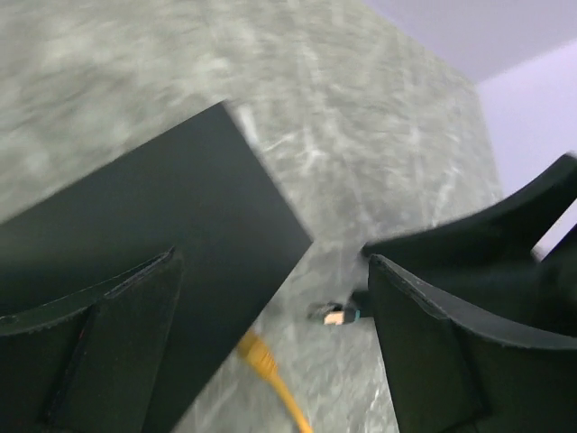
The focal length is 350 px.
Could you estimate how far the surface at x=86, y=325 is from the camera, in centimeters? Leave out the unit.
8.1
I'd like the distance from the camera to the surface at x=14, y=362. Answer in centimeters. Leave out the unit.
6.0
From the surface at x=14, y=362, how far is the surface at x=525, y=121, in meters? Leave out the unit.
0.838
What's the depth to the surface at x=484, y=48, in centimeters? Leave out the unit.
59.3
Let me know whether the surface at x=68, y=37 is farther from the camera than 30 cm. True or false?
False
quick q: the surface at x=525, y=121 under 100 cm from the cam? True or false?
True
